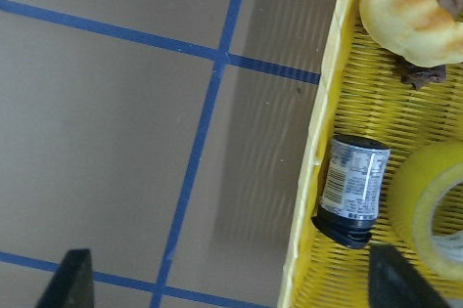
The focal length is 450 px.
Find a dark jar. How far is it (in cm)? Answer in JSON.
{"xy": [351, 186], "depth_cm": 37.1}
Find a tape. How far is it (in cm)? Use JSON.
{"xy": [415, 199], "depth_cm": 37.8}
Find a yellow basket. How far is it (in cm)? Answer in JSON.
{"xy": [322, 151], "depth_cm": 37.1}
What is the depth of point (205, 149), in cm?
41.9
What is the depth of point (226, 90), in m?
0.407
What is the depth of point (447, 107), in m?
0.410
